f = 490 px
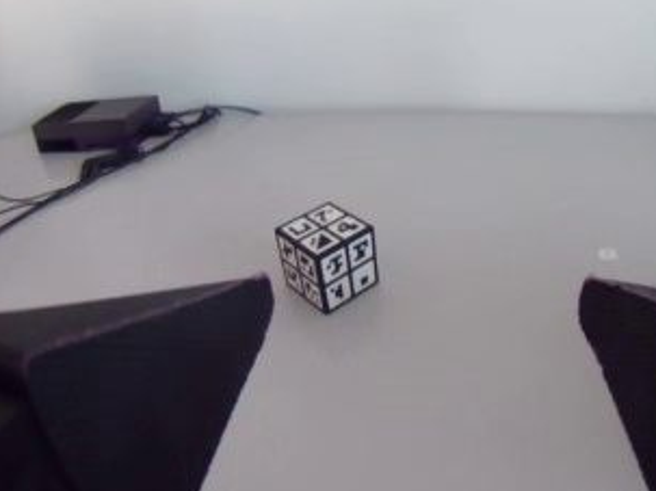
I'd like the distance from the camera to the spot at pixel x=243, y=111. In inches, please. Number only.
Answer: 33.5
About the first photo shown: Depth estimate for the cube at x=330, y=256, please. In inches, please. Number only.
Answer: 15.2
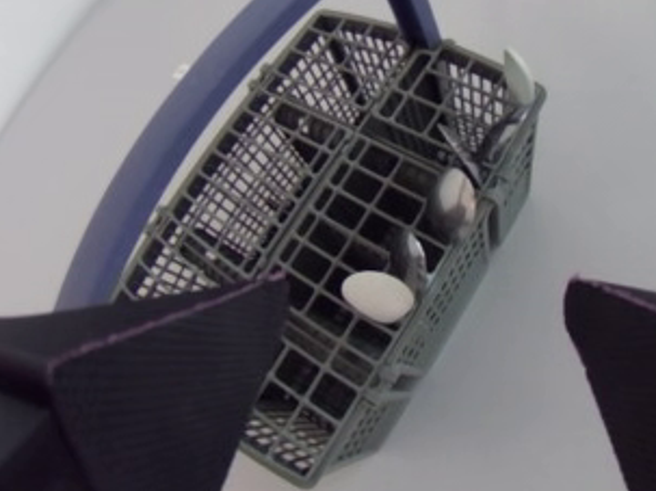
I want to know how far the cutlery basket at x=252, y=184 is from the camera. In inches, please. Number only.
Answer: 9.7
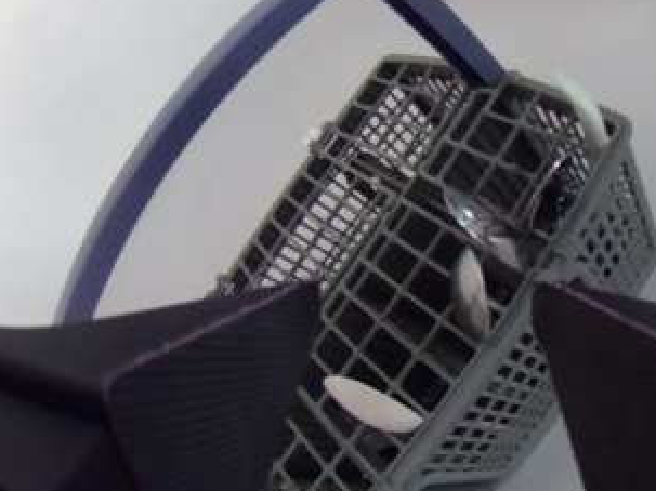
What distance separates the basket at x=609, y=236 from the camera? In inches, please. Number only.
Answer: 6.7
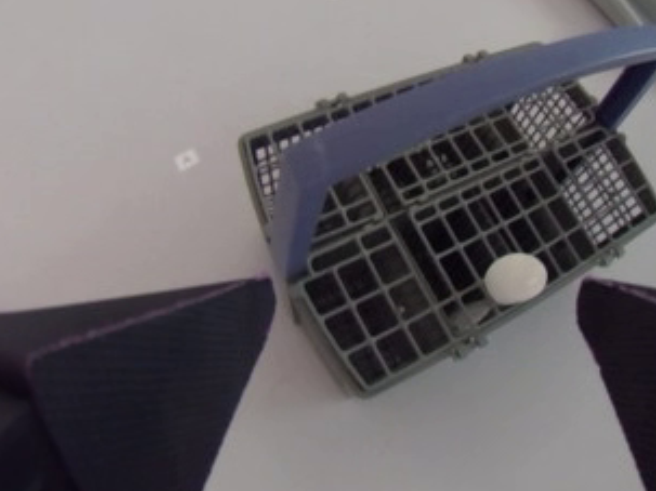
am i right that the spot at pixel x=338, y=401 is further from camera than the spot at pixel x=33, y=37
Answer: nope
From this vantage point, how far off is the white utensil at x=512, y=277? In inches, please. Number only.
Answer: 8.5
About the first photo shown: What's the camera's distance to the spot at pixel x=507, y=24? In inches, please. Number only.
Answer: 25.8
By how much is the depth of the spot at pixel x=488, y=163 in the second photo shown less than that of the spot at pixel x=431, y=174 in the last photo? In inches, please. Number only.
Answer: 1.8
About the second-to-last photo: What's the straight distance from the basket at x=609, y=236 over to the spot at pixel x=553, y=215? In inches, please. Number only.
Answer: 1.6
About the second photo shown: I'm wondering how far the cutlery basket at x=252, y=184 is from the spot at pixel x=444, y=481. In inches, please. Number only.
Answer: 8.4
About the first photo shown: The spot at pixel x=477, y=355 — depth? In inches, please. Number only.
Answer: 13.9
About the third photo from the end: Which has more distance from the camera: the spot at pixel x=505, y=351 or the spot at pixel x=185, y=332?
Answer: spot at pixel x=505, y=351
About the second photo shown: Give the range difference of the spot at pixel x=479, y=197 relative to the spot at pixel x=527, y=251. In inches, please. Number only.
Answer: -4.0
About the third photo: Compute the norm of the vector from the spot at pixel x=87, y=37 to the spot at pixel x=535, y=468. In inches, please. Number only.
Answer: 26.5
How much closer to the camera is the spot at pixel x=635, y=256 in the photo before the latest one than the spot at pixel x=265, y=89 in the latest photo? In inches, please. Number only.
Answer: 8.5
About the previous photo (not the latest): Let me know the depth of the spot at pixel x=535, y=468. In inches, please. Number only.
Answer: 8.9
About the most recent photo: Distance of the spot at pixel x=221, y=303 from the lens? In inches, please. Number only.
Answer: 3.5
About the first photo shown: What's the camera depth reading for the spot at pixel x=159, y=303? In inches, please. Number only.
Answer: 3.0
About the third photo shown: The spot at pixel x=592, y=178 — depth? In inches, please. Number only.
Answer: 5.6
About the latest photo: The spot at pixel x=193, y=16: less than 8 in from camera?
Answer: nope
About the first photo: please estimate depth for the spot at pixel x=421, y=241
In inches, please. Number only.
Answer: 18.9
